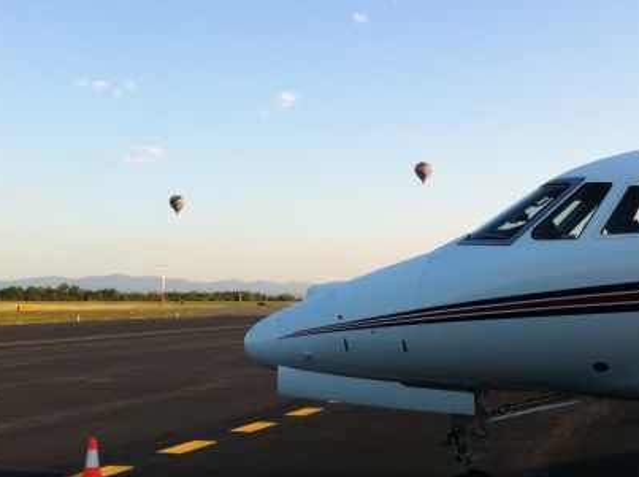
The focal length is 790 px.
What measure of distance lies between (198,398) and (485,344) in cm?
1099

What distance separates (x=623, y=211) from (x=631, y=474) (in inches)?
183

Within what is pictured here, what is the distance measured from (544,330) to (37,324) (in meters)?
47.4

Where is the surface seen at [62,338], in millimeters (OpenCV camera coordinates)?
(-11233, 4383, 35089)

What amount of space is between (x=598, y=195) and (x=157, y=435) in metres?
8.48

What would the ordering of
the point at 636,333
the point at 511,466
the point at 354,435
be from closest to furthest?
the point at 636,333
the point at 511,466
the point at 354,435

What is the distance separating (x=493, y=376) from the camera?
6.79 metres

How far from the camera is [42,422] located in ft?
45.1

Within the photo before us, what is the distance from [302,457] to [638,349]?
5.69 metres

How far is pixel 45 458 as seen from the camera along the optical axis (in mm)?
10786

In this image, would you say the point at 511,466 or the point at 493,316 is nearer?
the point at 493,316

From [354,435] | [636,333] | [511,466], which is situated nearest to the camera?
[636,333]

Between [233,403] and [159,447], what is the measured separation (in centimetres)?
450

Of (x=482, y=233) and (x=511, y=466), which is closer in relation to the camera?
(x=482, y=233)

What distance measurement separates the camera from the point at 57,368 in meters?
22.3

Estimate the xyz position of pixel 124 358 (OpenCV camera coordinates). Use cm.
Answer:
(-620, 384, 2542)

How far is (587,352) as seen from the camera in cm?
640

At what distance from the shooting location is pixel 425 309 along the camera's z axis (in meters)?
6.82

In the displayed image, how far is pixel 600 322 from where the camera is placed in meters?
6.25

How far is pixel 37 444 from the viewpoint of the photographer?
1180cm

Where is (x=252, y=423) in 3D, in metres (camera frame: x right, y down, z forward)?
(-1.13, 3.16, 13.50)

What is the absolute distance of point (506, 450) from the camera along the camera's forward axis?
11090 millimetres
